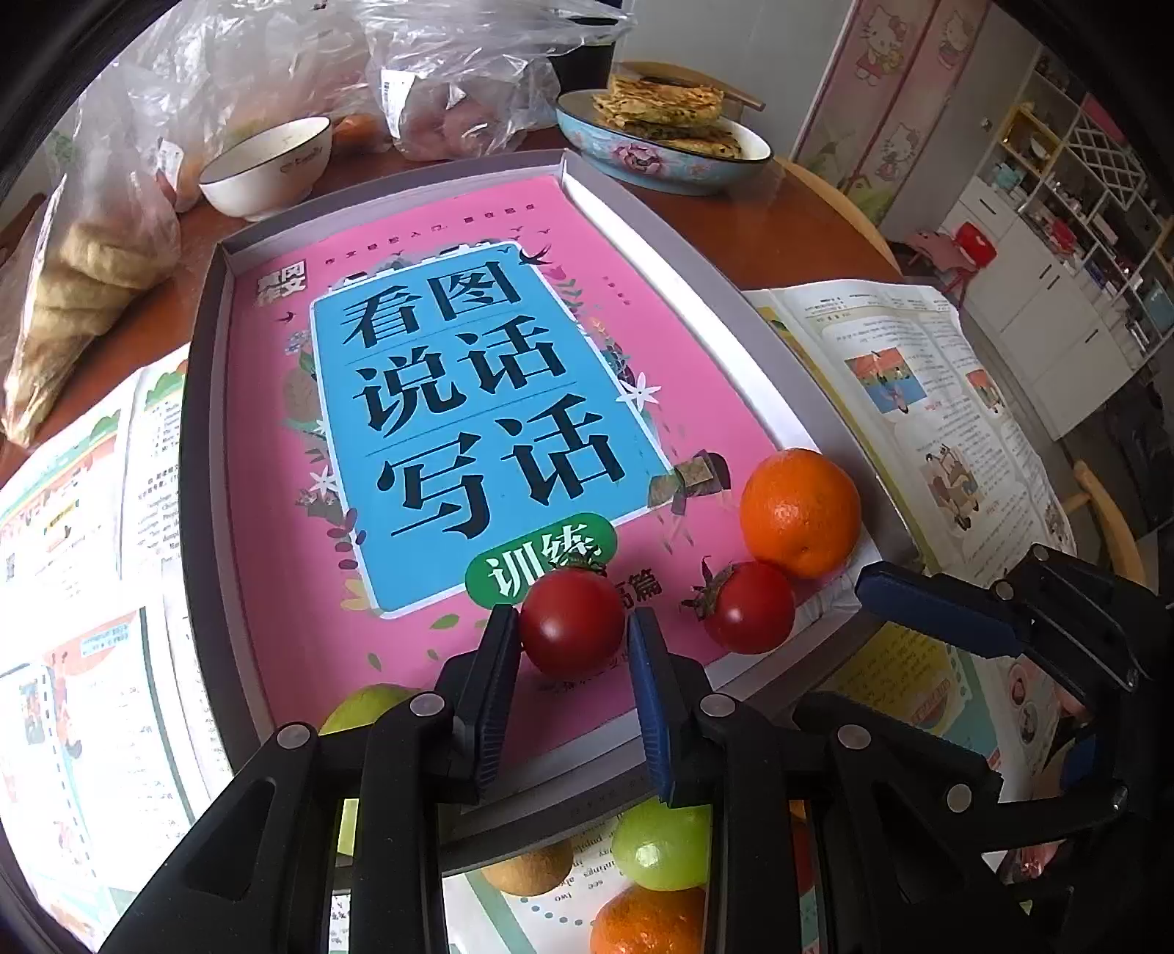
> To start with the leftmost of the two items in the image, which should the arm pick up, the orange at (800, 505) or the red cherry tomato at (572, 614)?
the red cherry tomato
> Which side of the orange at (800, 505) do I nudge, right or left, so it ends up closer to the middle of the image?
right
